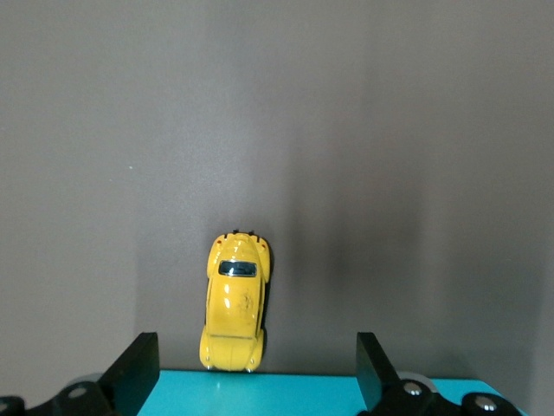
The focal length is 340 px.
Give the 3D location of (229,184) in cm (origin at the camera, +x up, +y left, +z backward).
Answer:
(2.1, 3.8, -25.8)

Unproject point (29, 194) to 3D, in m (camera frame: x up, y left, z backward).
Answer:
(0.013, 0.189, -0.251)

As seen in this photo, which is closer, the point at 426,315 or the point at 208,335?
the point at 208,335

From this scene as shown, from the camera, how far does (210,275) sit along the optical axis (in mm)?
246

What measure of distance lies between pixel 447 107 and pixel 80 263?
12.28 inches

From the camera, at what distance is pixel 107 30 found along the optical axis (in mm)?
243

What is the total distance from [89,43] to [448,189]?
29.5 centimetres

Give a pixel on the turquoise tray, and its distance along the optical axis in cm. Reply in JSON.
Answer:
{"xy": [260, 394], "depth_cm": 23.9}

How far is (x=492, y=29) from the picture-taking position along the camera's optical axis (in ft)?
0.844

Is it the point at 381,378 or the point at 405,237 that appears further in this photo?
the point at 405,237

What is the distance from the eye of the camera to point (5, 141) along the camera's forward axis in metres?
0.247

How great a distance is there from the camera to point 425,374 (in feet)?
0.931

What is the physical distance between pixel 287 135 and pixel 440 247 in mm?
153

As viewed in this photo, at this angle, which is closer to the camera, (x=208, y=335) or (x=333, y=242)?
(x=208, y=335)

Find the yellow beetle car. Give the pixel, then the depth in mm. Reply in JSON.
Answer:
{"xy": [234, 302], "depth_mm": 234}

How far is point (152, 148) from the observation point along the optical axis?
25.3 cm

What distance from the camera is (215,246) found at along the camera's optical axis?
9.90 inches

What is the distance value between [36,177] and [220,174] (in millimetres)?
138

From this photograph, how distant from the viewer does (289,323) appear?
0.893 ft
